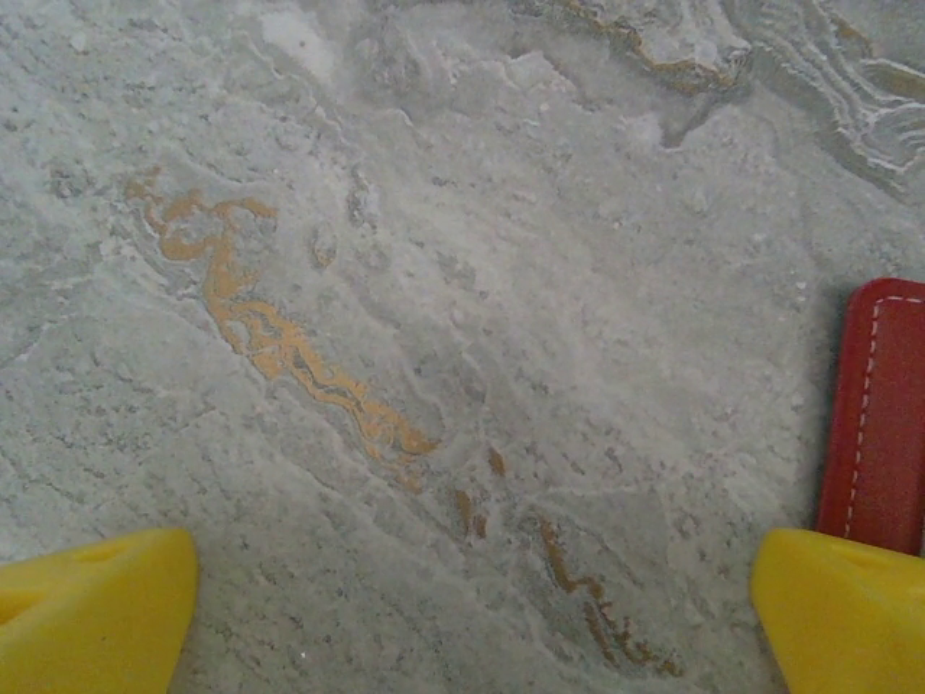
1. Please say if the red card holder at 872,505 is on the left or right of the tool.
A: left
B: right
B: right
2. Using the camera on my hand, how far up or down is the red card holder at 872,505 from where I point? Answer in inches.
0.4 inches up
